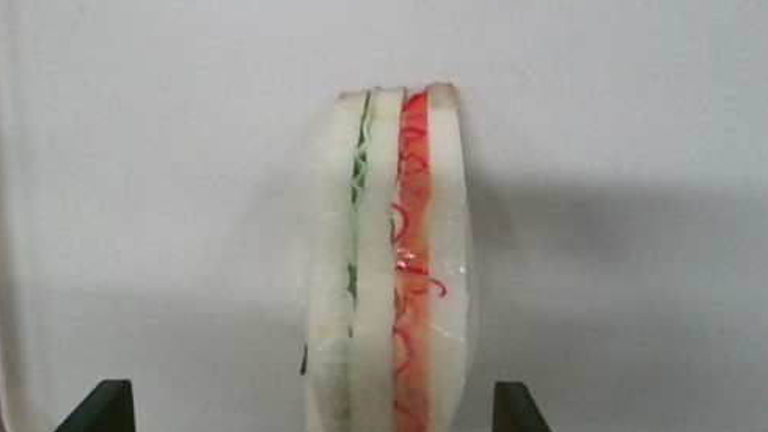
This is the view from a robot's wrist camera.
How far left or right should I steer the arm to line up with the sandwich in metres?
0.020 metres right.

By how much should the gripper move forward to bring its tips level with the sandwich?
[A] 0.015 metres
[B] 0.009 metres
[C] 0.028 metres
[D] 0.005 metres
C

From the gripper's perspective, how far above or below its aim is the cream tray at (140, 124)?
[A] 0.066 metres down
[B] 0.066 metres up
B

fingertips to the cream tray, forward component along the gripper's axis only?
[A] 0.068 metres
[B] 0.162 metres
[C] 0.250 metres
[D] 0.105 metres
D

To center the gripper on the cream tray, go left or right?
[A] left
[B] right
A

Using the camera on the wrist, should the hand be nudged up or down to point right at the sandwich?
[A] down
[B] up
B

